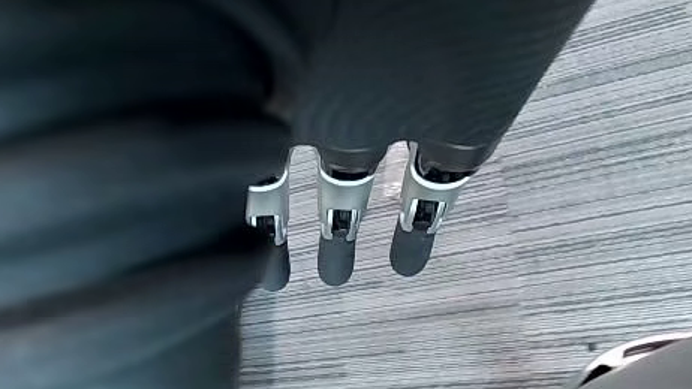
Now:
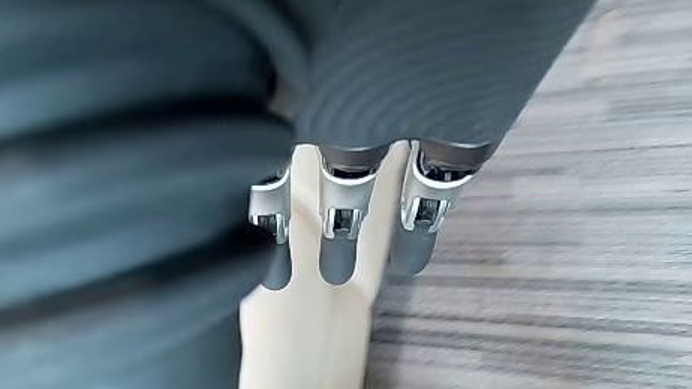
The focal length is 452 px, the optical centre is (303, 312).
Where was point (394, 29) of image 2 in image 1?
on the gripper
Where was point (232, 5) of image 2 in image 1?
on the gripper
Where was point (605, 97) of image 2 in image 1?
hidden
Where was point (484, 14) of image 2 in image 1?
on the gripper
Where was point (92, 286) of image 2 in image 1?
on the gripper
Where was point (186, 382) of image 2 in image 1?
on the gripper
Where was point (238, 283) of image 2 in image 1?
on the gripper
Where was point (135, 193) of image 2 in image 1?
on the gripper
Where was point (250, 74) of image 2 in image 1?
on the gripper
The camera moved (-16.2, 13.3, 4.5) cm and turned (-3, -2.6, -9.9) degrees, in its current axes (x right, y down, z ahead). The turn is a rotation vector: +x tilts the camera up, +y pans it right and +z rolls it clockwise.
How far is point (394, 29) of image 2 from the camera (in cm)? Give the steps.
Match in image 1: it moves with the camera, so can't triangulate
Depth by eye ≈ 6.0 cm
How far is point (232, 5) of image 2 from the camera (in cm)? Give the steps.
Match in image 1: it moves with the camera, so can't triangulate
Depth by eye ≈ 4.6 cm
